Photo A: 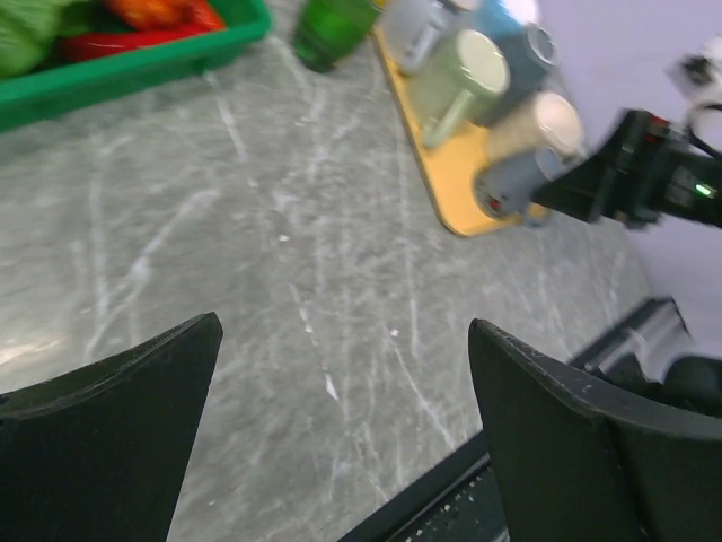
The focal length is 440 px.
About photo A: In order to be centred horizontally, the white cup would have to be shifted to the left.
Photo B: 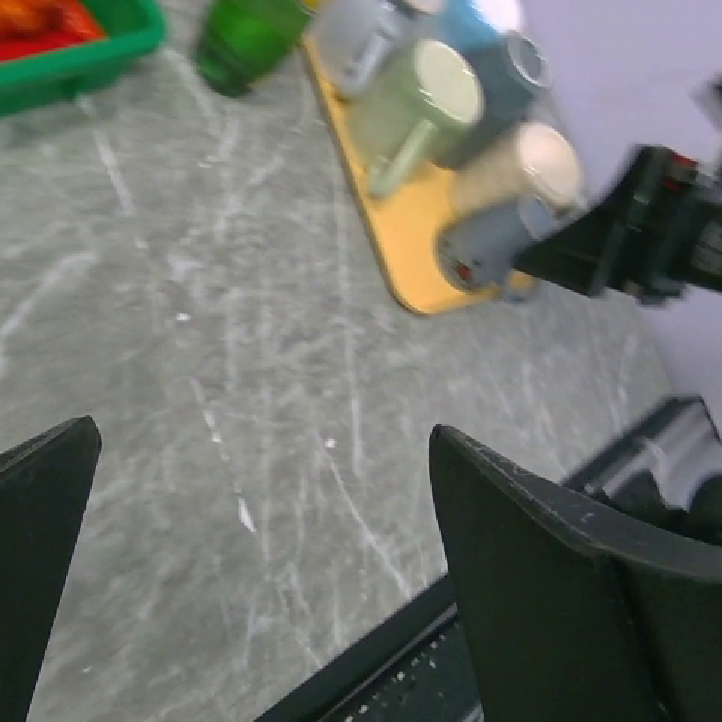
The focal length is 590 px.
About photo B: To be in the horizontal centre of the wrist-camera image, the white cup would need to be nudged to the left.
